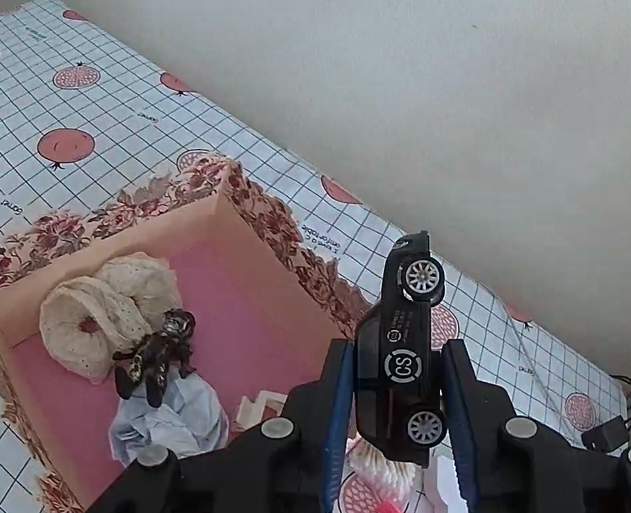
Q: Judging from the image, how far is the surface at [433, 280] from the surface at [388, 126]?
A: roughly 17.2 inches
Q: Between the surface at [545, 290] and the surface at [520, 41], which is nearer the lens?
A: That's the surface at [520, 41].
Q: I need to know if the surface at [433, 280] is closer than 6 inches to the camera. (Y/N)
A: Y
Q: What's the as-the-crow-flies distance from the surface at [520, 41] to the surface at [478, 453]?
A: It comes to 17.8 inches.
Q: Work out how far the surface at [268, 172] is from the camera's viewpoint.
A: Approximately 19.4 inches.
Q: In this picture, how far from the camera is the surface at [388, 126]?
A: About 20.1 inches from the camera.
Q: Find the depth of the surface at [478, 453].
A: Looks like 2.8 inches.
